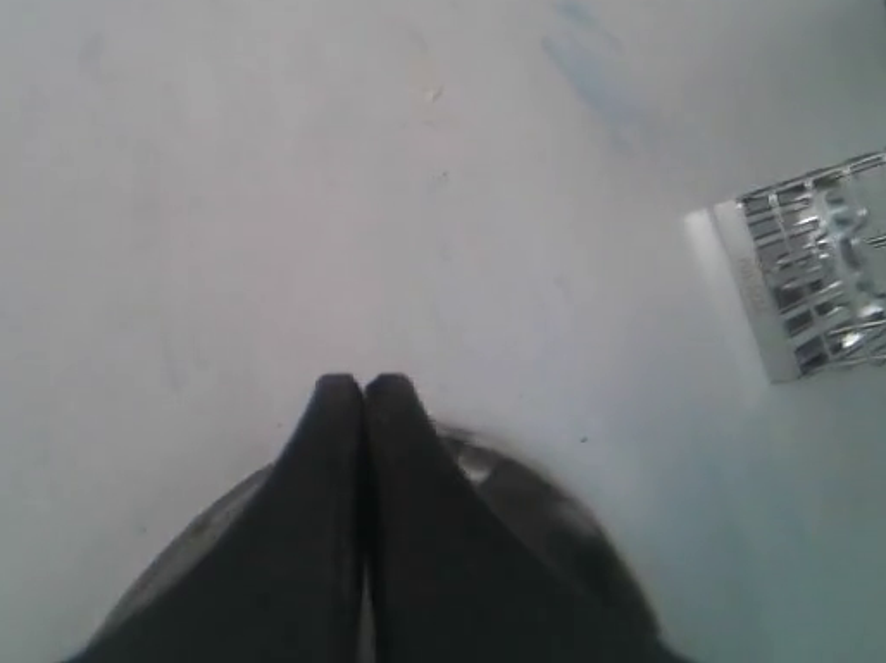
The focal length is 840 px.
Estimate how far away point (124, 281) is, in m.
0.242
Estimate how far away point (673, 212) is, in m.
0.445
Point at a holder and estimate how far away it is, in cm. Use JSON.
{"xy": [819, 267], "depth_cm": 49.6}
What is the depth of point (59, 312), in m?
0.228
